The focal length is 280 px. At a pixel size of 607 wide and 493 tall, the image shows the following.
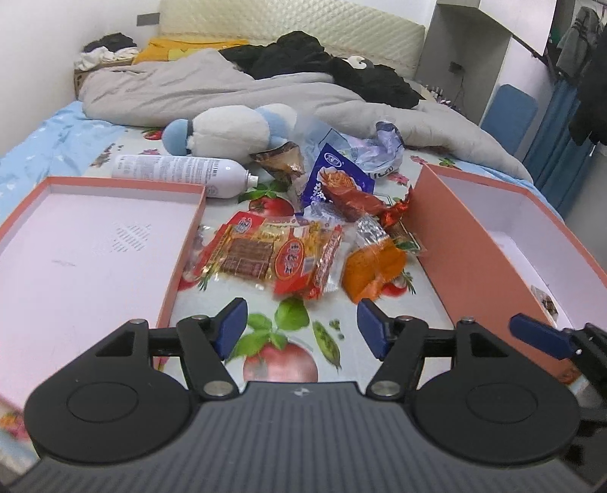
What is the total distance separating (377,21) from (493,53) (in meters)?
0.863

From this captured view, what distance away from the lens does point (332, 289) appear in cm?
29.8

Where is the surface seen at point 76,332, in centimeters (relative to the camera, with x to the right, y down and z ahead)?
(-23.0, 9.5, 20.7)

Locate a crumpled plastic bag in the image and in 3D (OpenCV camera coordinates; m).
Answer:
[379,152], at (0.160, -0.180, 0.559)

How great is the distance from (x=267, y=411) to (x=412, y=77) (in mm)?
2233

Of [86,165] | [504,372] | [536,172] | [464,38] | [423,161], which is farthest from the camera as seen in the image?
[536,172]

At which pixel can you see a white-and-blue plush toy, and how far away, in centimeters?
(231, 129), 39.8 centimeters

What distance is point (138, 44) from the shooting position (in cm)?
139.3

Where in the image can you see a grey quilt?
(190, 87)

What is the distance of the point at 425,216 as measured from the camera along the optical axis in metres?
0.383

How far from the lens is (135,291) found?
0.266 metres

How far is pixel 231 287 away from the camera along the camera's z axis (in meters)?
0.304

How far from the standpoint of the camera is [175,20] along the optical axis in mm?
1290

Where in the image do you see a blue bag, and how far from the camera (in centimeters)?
[336, 178], 44.0 centimeters

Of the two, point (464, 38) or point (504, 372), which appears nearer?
point (504, 372)

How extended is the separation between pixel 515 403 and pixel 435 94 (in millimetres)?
2354

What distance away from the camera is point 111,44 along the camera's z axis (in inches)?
46.16

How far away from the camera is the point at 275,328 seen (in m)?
0.274

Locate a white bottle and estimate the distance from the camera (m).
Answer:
(178, 171), 0.373 m

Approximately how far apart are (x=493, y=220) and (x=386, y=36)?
67.47 inches

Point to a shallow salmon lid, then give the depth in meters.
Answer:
[182, 258], 0.289 meters

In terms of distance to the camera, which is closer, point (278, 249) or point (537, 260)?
point (278, 249)

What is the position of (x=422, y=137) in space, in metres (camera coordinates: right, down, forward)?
(0.336, -0.285, 0.715)
